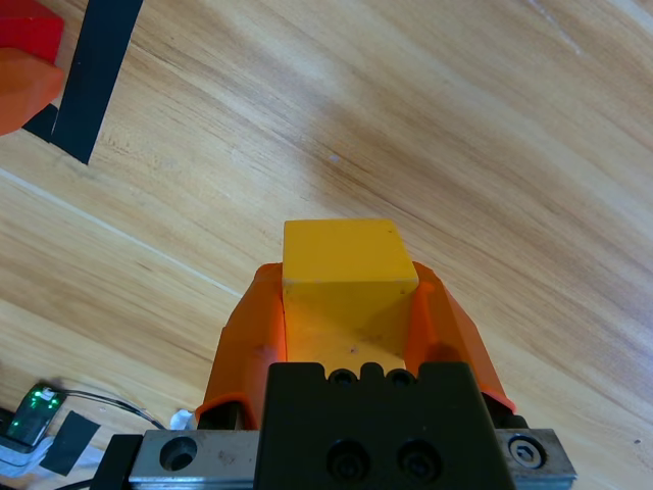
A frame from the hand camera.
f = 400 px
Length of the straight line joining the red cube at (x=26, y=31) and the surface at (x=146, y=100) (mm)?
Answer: Close to 48 mm.
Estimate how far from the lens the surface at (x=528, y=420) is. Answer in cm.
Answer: It's about 27.9 cm away.
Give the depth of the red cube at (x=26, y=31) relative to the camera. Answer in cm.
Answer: It's about 15.5 cm away.
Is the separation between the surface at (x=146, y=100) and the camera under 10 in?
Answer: Yes
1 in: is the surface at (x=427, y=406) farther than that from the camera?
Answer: Yes
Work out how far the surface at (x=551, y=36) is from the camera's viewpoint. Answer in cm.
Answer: The camera is 16.5 cm from the surface at (x=551, y=36).
